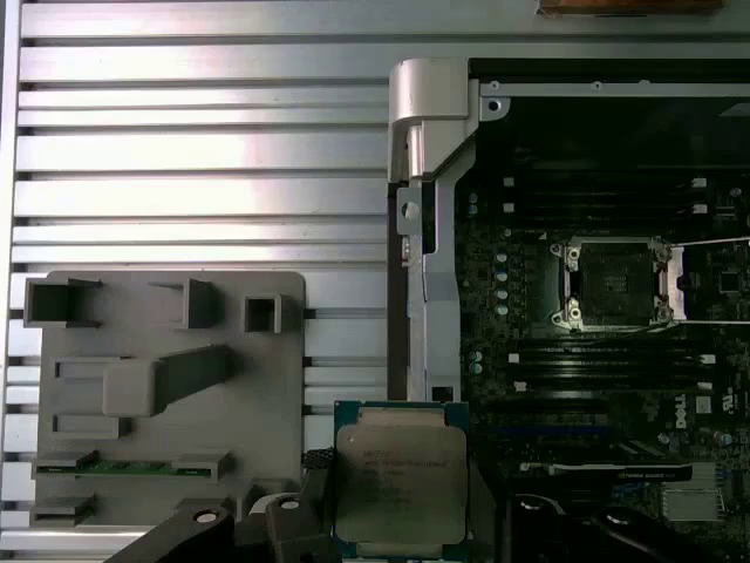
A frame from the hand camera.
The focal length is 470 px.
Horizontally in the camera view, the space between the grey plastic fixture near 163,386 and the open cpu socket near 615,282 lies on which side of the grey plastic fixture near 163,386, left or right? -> right
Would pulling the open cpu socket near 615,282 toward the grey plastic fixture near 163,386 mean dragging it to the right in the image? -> no
